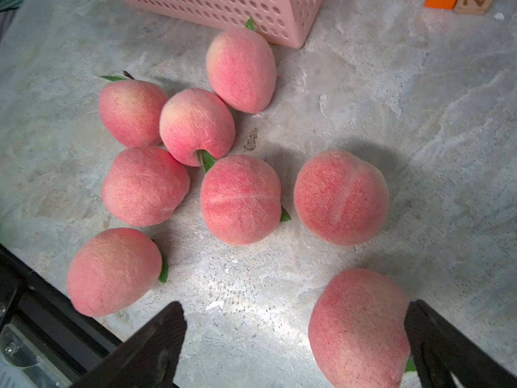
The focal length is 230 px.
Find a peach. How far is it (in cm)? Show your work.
Location: (341, 186)
Endpoints: (297, 176), (384, 221)
Size in the image = sqrt((384 - 297)**2 + (221 - 176)**2) = 98 px
True size ~ 7.3 cm
Distance = focal length * true size / size in the image = 230 * 7.3 / 98 = 17.1 cm
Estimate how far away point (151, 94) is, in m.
0.252
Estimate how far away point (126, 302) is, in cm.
22.0
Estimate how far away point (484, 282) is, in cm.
19.7
